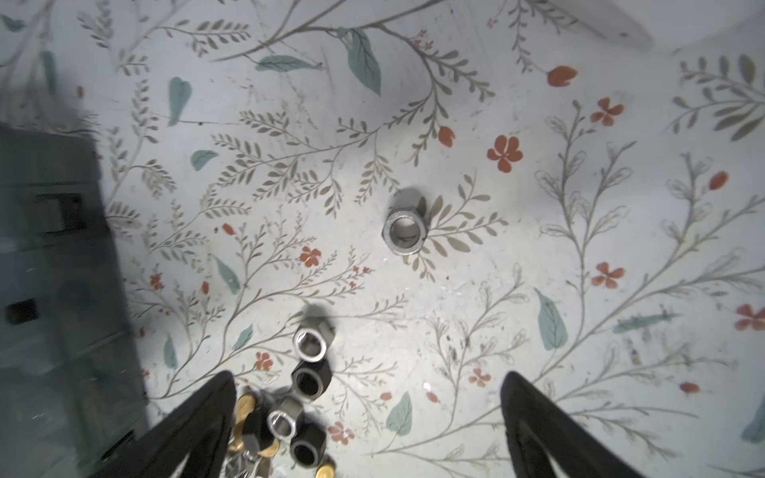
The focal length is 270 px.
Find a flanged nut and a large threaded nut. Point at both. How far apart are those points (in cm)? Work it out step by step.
Flanged nut: at (285, 417), depth ≈ 19.2 cm
Large threaded nut: at (312, 375), depth ≈ 17.9 cm
Gap in the image plane ≈ 4.1 cm
Depth gap = 19.2 - 17.9 = 1.3 cm
Straight-line distance = √(gap in the image plane² + depth gap²) = √(4.1² + 1.3²) = 4.3 cm
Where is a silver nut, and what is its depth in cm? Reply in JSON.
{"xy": [405, 231], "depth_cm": 16.0}
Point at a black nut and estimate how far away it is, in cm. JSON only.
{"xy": [256, 433], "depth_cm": 18.9}
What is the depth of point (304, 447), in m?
0.195
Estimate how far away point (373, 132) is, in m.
0.154
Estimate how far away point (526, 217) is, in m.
0.143
